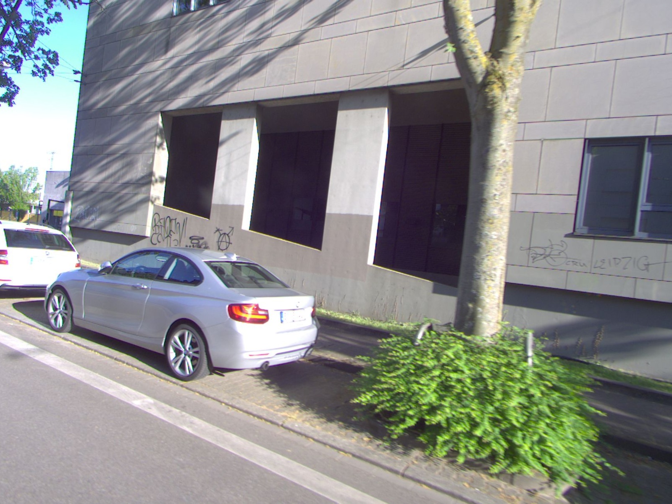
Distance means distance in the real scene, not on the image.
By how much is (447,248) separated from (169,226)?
9.66m

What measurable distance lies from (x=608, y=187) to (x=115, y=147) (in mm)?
14308

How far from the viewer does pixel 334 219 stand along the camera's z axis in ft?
32.9

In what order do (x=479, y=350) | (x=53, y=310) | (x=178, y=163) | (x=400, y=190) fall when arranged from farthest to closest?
(x=178, y=163) → (x=400, y=190) → (x=53, y=310) → (x=479, y=350)

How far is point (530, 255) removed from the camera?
781cm

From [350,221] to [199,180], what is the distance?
13022 millimetres

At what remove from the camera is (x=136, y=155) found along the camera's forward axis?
1364 centimetres

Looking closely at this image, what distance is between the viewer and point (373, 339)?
7.58 metres

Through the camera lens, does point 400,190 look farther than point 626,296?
Yes

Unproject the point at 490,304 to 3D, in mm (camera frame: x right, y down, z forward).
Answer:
(1507, 496, 4112)

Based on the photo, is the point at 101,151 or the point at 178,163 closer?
the point at 101,151

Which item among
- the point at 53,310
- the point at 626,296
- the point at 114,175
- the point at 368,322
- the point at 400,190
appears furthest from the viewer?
the point at 400,190

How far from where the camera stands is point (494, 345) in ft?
13.3

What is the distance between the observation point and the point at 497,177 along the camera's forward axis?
13.6 feet

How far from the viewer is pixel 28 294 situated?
339 inches

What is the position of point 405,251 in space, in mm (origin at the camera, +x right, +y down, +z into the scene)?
(2671, 2, 16100)

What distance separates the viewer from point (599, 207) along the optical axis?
753 centimetres

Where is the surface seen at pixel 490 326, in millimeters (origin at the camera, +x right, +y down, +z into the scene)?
(1504, 704, 4096)

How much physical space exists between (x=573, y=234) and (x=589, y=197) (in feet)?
2.24

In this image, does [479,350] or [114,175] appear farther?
[114,175]

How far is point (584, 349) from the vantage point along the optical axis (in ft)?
24.5

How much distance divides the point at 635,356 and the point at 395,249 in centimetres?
973

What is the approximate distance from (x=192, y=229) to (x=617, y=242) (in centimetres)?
1044
